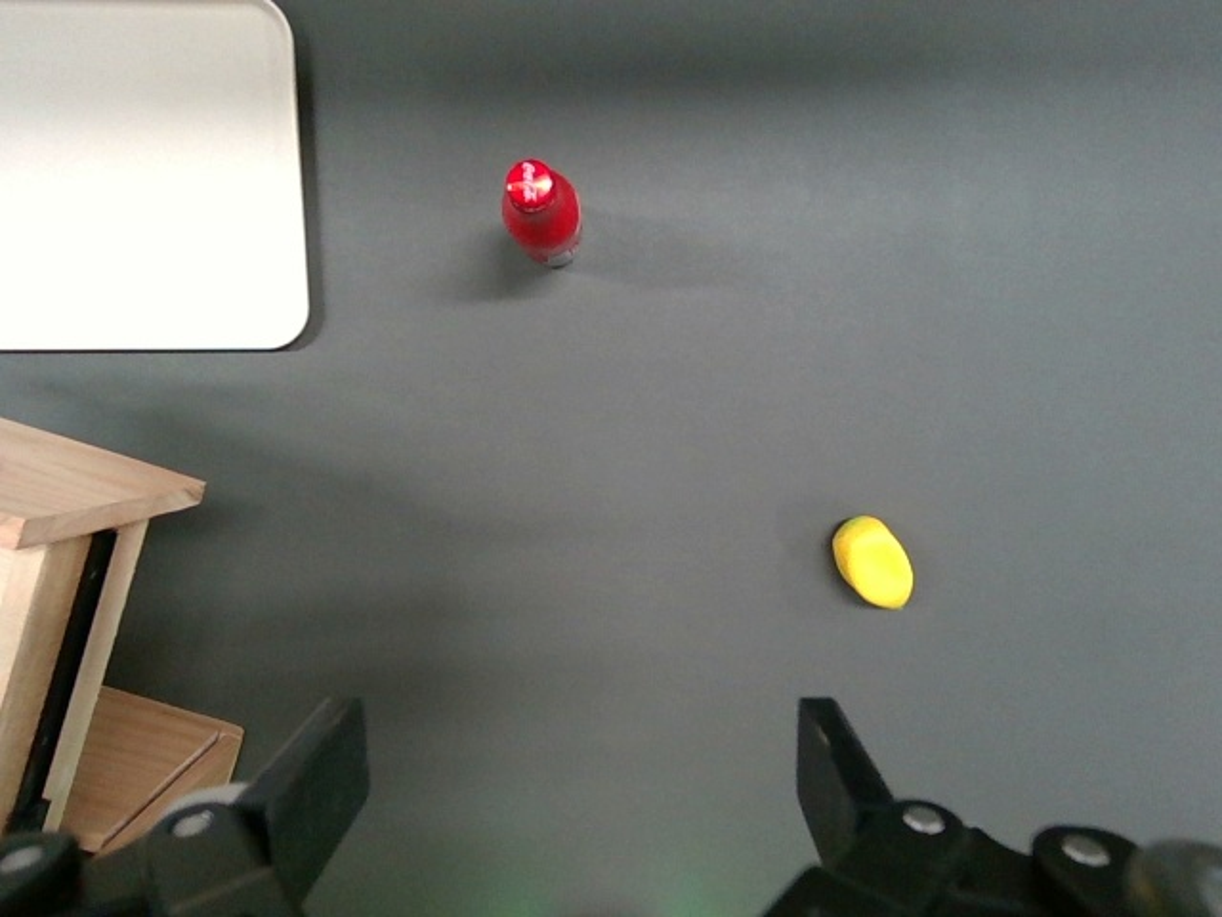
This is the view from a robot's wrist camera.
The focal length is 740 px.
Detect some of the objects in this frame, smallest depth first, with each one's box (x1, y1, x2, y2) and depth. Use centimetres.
1. wooden knife block: [0, 420, 241, 850], 35.3 cm
2. red bottle: [502, 159, 582, 267], 42.8 cm
3. white tray: [0, 0, 309, 350], 58.2 cm
4. yellow lemon: [832, 516, 915, 609], 60.3 cm

